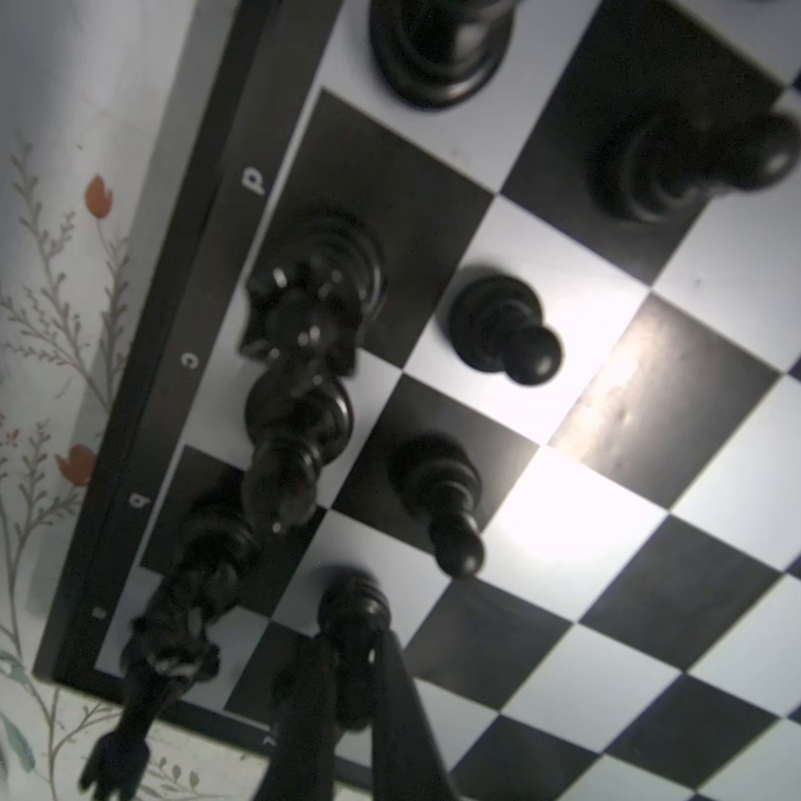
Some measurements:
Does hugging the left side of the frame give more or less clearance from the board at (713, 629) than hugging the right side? more
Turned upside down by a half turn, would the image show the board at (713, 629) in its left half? yes
